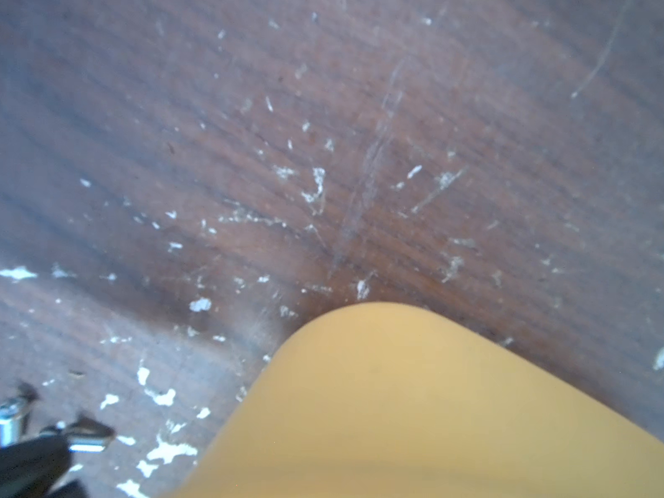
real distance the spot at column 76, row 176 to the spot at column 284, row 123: 68 mm
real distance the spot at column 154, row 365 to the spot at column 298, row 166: 86 mm
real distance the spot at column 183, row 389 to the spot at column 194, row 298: 36 mm
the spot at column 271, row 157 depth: 83 mm
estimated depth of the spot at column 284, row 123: 80 mm
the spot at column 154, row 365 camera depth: 108 mm
